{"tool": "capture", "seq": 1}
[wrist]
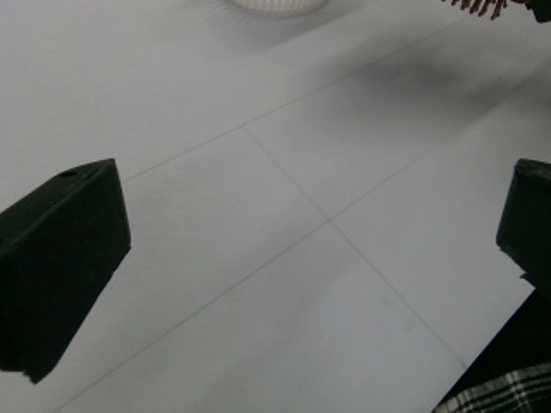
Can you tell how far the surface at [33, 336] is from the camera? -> 62 millimetres.
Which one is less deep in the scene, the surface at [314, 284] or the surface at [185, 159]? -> The surface at [314, 284].
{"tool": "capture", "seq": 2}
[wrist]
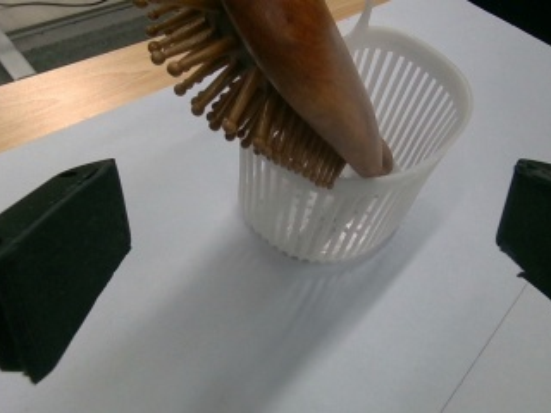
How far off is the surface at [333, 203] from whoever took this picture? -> 172 millimetres.
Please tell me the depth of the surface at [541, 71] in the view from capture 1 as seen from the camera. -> 338 millimetres.
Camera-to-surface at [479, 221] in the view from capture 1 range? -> 240 millimetres.
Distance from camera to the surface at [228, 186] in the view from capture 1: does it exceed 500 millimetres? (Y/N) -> N.
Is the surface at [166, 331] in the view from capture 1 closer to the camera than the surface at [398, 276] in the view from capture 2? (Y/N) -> Y.
